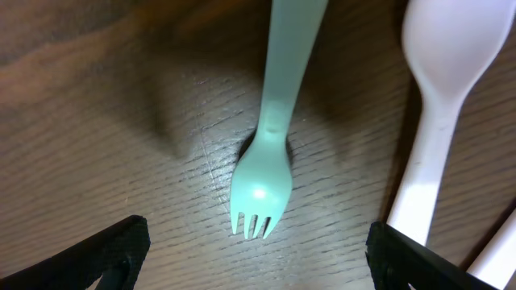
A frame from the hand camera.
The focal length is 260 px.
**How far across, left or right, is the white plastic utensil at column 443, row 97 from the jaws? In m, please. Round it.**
Looks like 0.07 m to the right.

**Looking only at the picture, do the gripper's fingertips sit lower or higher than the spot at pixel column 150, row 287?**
The gripper's fingertips are higher in the picture.

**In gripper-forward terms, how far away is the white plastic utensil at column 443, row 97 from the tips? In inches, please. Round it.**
Approx. 1 in.

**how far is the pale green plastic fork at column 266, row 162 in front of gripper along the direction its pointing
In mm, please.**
Roughly 22 mm ahead of the tips.

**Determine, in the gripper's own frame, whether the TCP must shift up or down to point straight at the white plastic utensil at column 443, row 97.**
The gripper should go up.

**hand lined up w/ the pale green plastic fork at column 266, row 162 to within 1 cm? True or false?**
false

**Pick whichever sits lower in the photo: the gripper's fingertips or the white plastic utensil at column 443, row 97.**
In the photo, the gripper's fingertips appear lower than the white plastic utensil at column 443, row 97.

